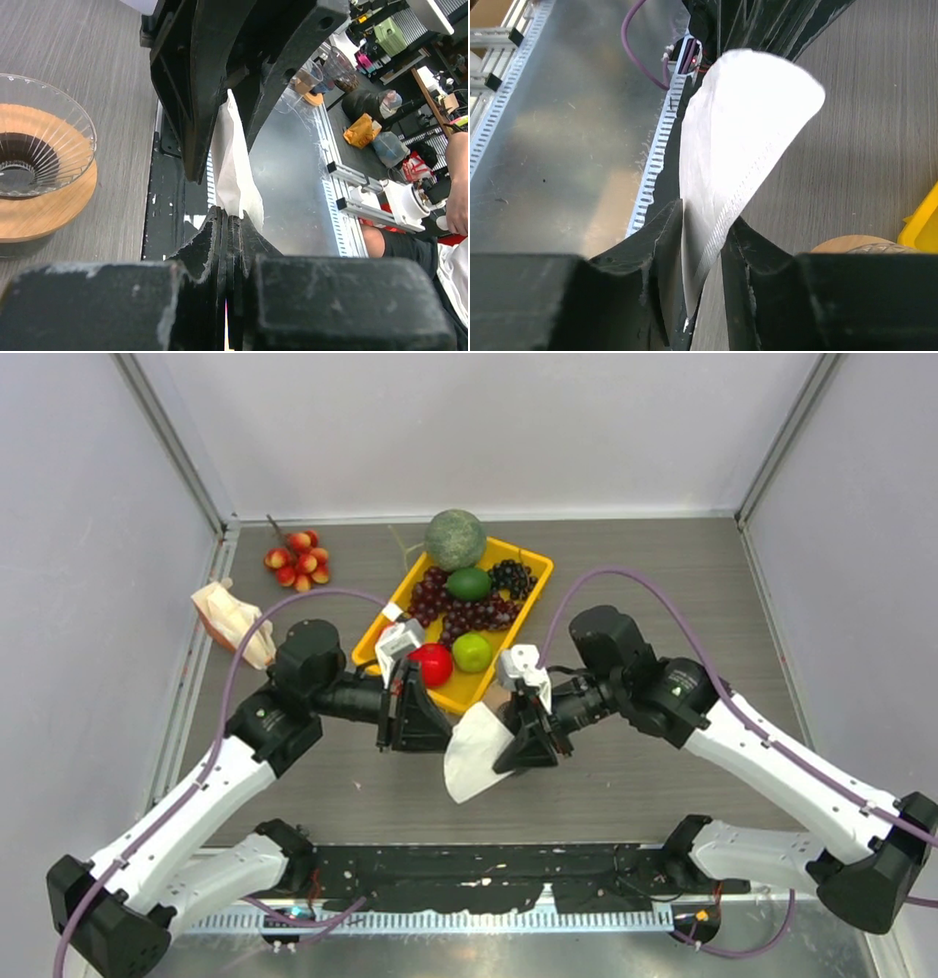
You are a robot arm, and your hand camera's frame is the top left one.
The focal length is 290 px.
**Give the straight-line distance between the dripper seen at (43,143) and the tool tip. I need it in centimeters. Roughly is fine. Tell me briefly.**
It's 19cm.

